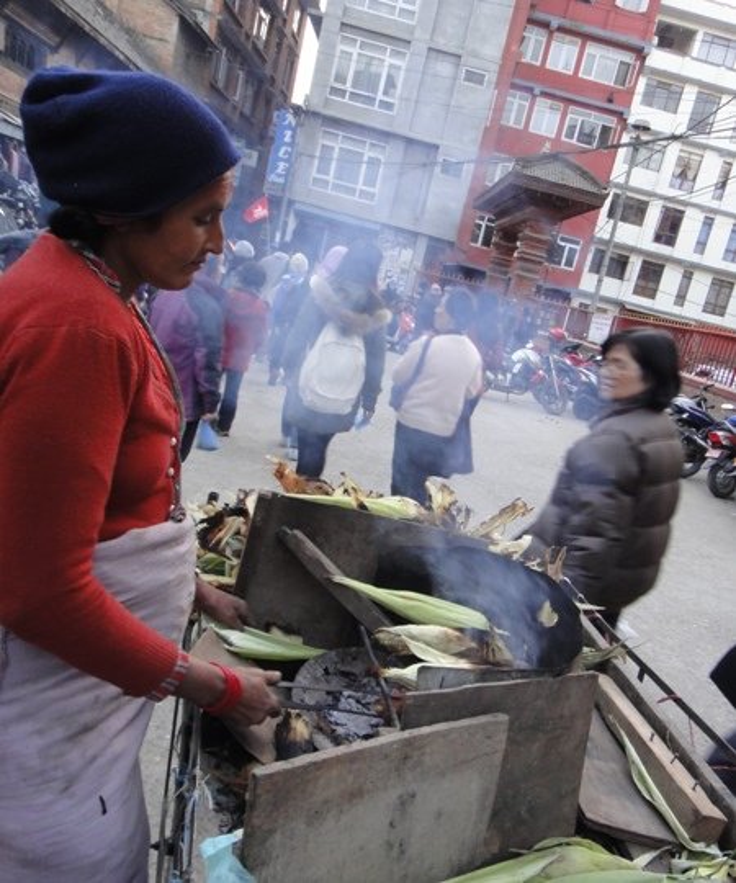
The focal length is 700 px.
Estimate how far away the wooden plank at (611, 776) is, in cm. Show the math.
Edge pixels: (593, 711), (672, 843)
Real size ≈ 37.9 cm
Size in pixels = √((672 − 593)² + (843 − 711)²) = 154 px
Depth = focal length × real size / size in pixels = 700 × 37.9 / 154 = 172.3 cm
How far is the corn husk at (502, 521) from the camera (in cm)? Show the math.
Edge pixels: (477, 537), (526, 501)
Real size ≈ 23.0 cm
Size in pixels = √((526 − 477)² + (537 − 501)²) = 61 px
Depth = focal length × real size / size in pixels = 700 × 23.0 / 61 = 263.9 cm
